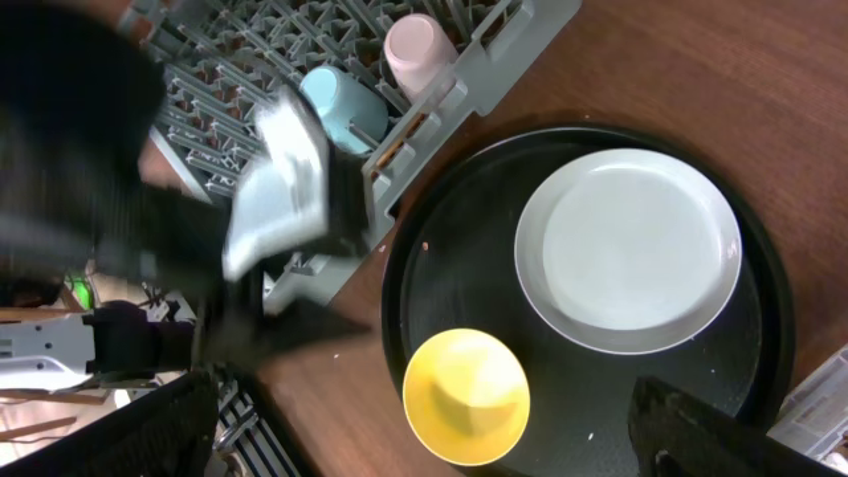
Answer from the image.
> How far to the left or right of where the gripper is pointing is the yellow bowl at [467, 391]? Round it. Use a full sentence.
To line the gripper up with the yellow bowl at [467, 391], it needs to move 5 cm right.
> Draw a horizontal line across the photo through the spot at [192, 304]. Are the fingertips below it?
Yes.
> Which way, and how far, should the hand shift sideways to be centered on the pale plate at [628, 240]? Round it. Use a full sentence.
The side offset from the fingertips to the pale plate at [628, 240] works out to 19 cm right.
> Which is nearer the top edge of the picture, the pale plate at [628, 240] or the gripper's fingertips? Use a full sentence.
The pale plate at [628, 240] is nearer the top of the picture than the gripper's fingertips.
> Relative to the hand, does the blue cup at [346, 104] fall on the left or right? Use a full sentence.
The blue cup at [346, 104] is positioned to the gripper's left.
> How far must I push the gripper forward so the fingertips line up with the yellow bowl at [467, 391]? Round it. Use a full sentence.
In the gripper's forward direction, the gap from the tips to the yellow bowl at [467, 391] measures 26 cm.
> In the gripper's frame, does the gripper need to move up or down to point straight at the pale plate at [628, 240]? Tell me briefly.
Move down.
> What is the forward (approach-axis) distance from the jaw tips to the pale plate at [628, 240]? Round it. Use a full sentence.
Counting only the direction the gripper points, the pale plate at [628, 240] is ahead of the jaw tips by 29 cm.
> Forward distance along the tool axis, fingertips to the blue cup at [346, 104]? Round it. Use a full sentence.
Along where the gripper points, the separation between its tips and the blue cup at [346, 104] is 38 cm.
